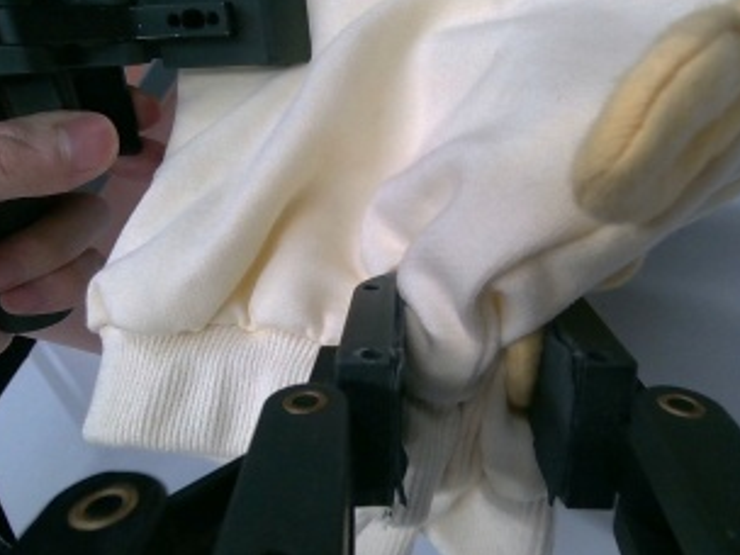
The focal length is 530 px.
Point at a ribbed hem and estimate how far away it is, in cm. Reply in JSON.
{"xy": [183, 388], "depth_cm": 11.0}
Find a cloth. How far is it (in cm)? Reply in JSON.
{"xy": [303, 183], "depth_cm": 10.9}
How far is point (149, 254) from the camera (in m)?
0.115
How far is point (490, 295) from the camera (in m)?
0.083
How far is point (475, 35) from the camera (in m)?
0.093
